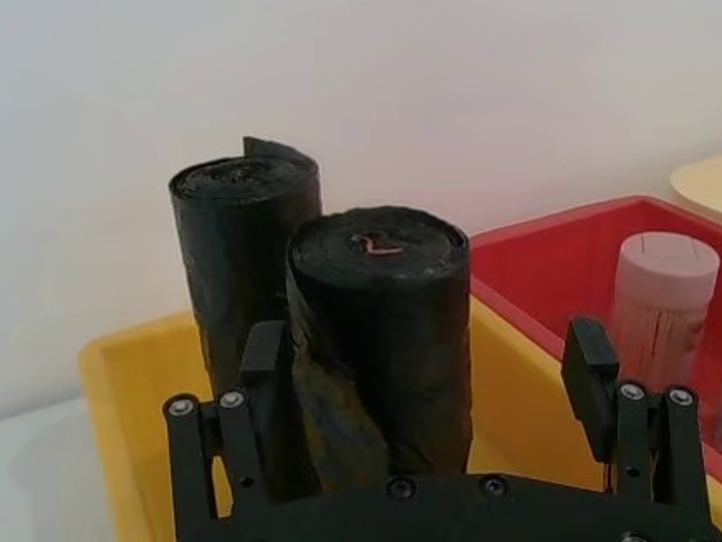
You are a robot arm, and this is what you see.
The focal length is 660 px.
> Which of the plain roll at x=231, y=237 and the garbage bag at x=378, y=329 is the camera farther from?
plain roll
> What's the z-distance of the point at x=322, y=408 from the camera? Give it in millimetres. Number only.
166
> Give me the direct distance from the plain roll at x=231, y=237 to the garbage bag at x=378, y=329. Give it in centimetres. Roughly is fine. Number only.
7
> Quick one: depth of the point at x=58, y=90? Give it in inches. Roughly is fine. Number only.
13
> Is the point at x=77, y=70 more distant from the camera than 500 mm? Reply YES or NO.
NO
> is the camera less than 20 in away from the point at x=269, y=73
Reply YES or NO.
YES
